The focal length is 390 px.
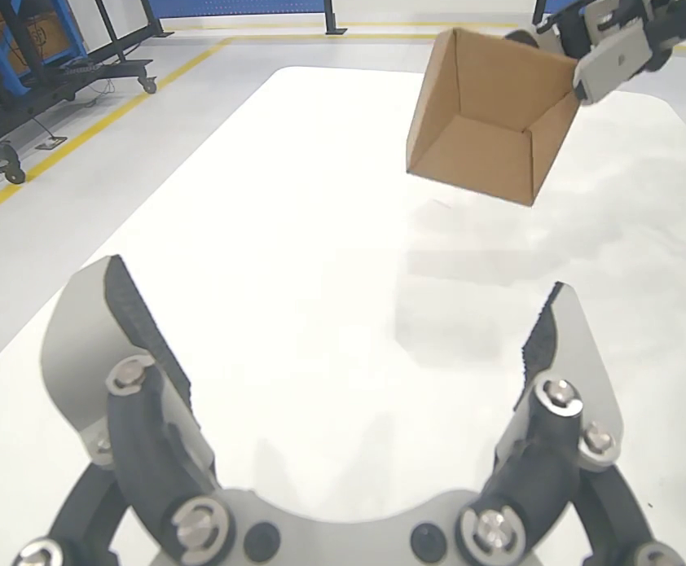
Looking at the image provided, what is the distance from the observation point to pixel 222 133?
490 millimetres

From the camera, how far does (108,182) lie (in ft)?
5.225

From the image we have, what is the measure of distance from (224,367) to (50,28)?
3.192 meters

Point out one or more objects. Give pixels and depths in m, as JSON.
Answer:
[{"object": "brown carton", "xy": [496, 117], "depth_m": 0.214}]

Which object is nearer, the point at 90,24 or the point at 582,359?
the point at 582,359

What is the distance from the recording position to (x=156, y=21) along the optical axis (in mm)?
3098

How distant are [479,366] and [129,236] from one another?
31.8 cm

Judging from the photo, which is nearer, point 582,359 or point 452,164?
point 582,359

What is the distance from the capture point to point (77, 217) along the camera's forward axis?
1438 mm

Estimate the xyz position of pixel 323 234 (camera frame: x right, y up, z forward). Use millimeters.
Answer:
(-18, 43, 347)

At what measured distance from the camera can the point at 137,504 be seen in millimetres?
64

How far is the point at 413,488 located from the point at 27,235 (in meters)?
1.696

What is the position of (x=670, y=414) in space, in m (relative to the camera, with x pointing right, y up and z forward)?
(0.195, -0.079, 0.222)

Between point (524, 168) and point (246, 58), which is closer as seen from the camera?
point (524, 168)

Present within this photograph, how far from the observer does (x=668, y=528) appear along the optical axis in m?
0.181

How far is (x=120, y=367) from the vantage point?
8.2cm

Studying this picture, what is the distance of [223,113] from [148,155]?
1.541 ft

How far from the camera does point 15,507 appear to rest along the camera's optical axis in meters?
0.204
